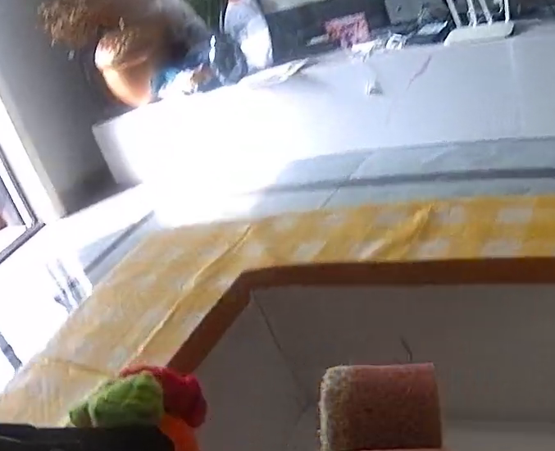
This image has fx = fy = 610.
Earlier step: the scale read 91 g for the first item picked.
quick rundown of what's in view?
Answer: A checked cloth, a brown-rimmed opening with a pale inside, fuzzy green and red items, a rough-edged block, and a cluttered white counter.
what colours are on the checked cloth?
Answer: yellow and white
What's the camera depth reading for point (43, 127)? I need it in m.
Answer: 2.54
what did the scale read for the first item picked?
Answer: 91 g
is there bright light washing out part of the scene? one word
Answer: yes
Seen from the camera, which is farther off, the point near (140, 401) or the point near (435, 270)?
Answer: point near (435, 270)
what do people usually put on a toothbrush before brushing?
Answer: toothpaste
